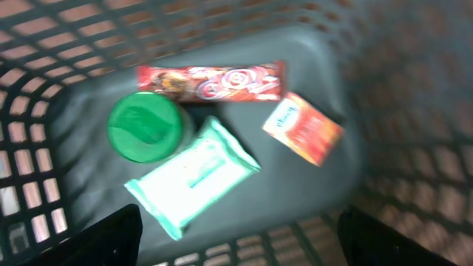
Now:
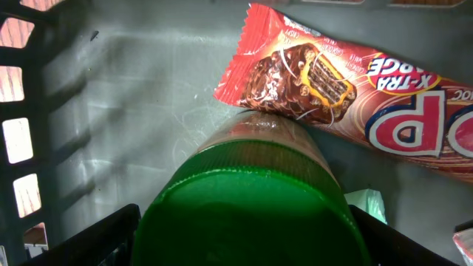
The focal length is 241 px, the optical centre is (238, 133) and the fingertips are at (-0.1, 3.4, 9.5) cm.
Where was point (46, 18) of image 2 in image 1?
[51, 100]
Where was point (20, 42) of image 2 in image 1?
[41, 113]
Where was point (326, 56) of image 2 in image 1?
[172, 74]
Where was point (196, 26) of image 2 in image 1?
[119, 83]
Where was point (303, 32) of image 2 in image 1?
[160, 69]
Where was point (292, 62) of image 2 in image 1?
[160, 80]
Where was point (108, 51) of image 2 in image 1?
[82, 107]
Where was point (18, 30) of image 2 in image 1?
[40, 108]
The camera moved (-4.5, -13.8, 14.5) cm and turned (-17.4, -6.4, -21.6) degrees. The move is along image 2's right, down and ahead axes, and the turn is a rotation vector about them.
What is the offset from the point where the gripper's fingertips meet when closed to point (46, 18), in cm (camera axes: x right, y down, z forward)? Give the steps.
Match in image 1: (51, 100)
Lens distortion: small
Without the rotation = (51, 100) rotated by (17.4, 6.4, 21.6) degrees = (109, -42)
Parallax in x = 109 - 46 = 63 px
Pixels from centre = 109 - 238 = -129 px
Depth = (focal length × move right - pixels from centre × move ahead) / parallax = (241 × (-4.5) - (-129) × 14.5) / 63 = (-1084.5 - (-1870.5)) / 63 = 786 / 63 = 12.5 cm
Right of the camera ≈ -10.1 cm
Down from the camera ≈ -6.1 cm
From the fingertips = (right, down, depth) - fingertips = (-10.1, -6.1, 12.5) - (-0.1, 3.4, 9.5) = (-10.0, -9.5, 3.0) cm
Would closing now pinch that exact spot? no
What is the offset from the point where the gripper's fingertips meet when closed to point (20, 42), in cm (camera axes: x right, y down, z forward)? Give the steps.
Match in image 1: (41, 113)
Lens distortion: small
Without the rotation = (41, 113) rotated by (17.4, 6.4, 21.6) degrees = (97, -30)
Parallax in x = 97 - 20 = 77 px
Pixels from centre = 97 - 238 = -141 px
Depth = (focal length × move right - pixels from centre × move ahead) / parallax = (241 × (-4.5) - (-141) × 14.5) / 77 = (-1084.5 - (-2044.5)) / 77 = 960 / 77 = 12.5 cm
Right of the camera = (x - centre x) × depth / focal length = (20 - 238) × 12.5 / 241 = -11.3 cm
Down from the camera = (y - centre y) × depth / focal length = (42 - 133) × 12.5 / 241 = -4.7 cm
From the fingertips = (right, down, depth) - fingertips = (-11.3, -4.7, 12.5) - (-0.1, 3.4, 9.5) = (-11.2, -8.1, 3.0) cm
Would closing now pinch that exact spot? no
